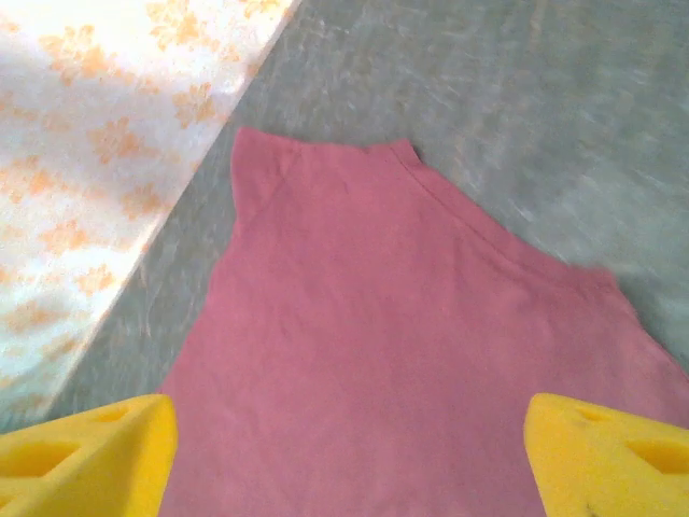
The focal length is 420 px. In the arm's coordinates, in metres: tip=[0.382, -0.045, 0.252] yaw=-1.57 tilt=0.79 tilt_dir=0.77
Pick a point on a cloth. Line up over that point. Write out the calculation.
Cloth: at (379, 333)
Spot straight below the gripper: (549, 329)
Offset right in the image ≈ -0.135 m
Offset up in the image ≈ -0.011 m
Image right, in the arm's axes = (cos(yaw), sin(yaw)) = (cos(-1.57), sin(-1.57)) = (0.001, -1.000)
Image up, in the arm's axes = (-sin(yaw), cos(yaw)) = (1.000, 0.001)
Move = offset right × image right + offset up × image up = -0.135 × (0.001, -1.000) + (-0.011) × (1.000, 0.001) = (-0.011, 0.135) m
Goal = tip + move = (0.382, -0.045) + (-0.011, 0.135) = (0.371, 0.090) m
Length of the move = √((-0.011)² + 0.135²) = 0.135 m
Already lined up (within 0.02 m)? 0.135 ≥ 0.02, so no
